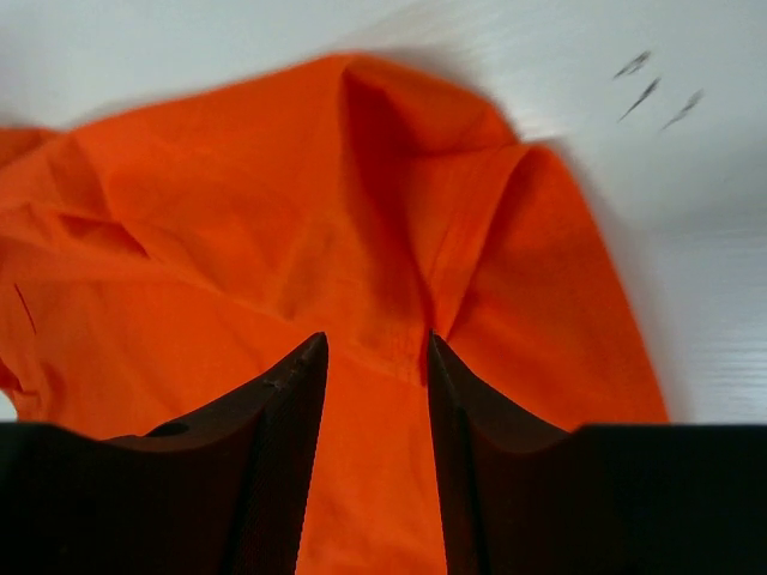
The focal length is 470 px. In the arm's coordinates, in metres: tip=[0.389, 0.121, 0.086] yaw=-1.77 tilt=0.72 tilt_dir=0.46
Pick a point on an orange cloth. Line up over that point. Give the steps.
Orange cloth: pixel (372, 300)
Spot straight below the gripper: (449, 289)
Gap right in the image: about -0.029 m
Gap up in the image: about -0.005 m
Image right, in the arm's axes = (cos(yaw), sin(yaw)) = (cos(-1.77), sin(-1.77)) = (-0.198, -0.980)
Image up, in the arm's axes = (-sin(yaw), cos(yaw)) = (0.980, -0.198)
Move = gap right * image right + gap up * image up = -0.029 * (-0.198, -0.980) + (-0.005) * (0.980, -0.198) = (0.001, 0.029) m
Goal = tip + move = (0.389, 0.121) + (0.001, 0.029) = (0.390, 0.150) m
Distance to move = sqrt(0.001^2 + 0.029^2) = 0.029 m
Already lined up (within 0.02 m)? 0.029 >= 0.02, so no
